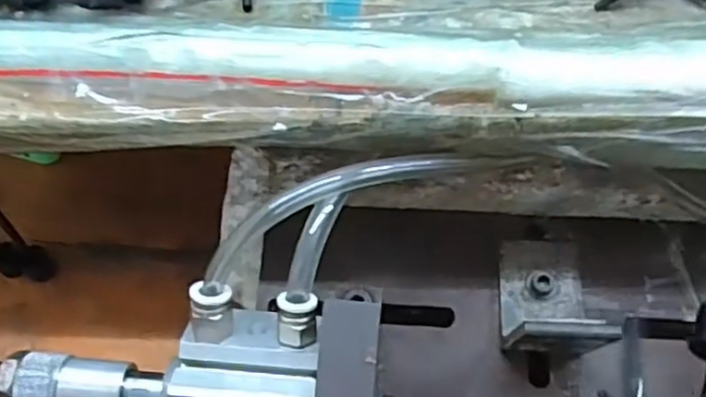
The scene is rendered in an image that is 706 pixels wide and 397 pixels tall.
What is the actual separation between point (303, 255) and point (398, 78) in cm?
7.1

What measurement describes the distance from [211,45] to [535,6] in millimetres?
133

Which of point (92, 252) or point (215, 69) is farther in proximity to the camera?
point (92, 252)

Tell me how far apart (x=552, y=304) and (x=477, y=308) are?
0.032 metres

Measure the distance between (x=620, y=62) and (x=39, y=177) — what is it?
32.6cm

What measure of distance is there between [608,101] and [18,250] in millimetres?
294

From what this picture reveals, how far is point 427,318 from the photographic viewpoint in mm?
293

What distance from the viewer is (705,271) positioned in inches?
12.85

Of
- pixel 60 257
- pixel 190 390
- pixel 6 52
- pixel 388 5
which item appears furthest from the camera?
pixel 60 257

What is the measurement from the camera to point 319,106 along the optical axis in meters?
0.242

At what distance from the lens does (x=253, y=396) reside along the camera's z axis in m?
0.223

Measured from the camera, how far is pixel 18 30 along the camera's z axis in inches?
10.03

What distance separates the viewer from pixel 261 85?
242 millimetres

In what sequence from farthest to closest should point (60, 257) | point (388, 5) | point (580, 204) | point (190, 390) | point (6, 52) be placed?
point (60, 257) > point (580, 204) > point (388, 5) > point (6, 52) > point (190, 390)

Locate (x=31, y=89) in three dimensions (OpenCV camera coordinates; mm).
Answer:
(-121, -41, 252)

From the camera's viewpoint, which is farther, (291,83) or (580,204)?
(580,204)

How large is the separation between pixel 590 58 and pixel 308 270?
12.3 cm

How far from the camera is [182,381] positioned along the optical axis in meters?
0.228

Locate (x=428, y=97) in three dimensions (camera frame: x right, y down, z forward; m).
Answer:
(0.026, -0.036, 0.239)

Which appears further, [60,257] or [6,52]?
[60,257]

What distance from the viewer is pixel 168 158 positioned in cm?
40.1

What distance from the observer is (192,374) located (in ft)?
0.754

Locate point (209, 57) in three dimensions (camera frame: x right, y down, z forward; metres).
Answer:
(-0.052, -0.050, 0.242)
